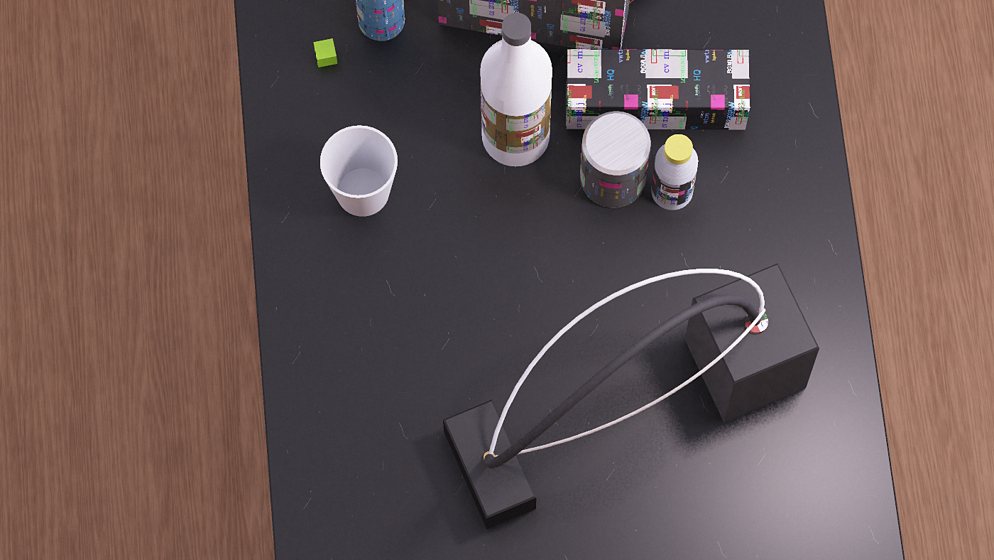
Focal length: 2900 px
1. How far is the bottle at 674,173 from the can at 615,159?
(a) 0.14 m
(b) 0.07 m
(b) 0.07 m
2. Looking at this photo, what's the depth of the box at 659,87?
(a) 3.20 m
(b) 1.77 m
(a) 3.20 m
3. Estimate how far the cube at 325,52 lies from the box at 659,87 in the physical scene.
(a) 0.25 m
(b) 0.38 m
(b) 0.38 m
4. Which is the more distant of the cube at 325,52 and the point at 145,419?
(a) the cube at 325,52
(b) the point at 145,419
(b) the point at 145,419
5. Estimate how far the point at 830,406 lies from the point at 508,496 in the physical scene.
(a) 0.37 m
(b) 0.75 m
(a) 0.37 m
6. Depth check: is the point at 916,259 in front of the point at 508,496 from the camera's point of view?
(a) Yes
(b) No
(b) No
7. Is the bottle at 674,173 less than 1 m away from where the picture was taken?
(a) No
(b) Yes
(a) No
